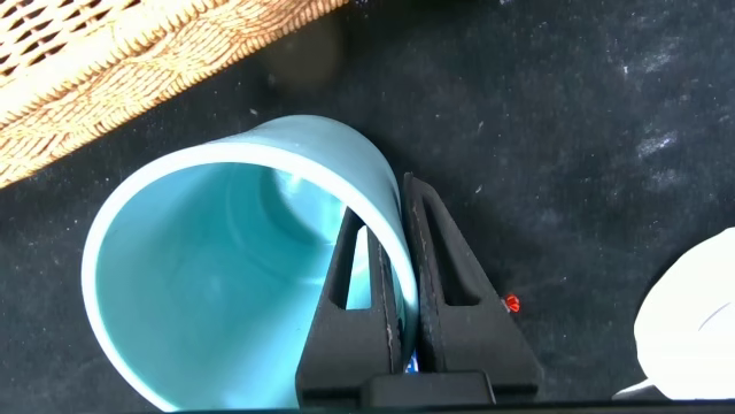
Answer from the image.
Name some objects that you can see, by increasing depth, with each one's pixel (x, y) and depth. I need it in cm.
1. wicker basket: [72, 71]; 10.3 cm
2. white object: [685, 328]; 16.6 cm

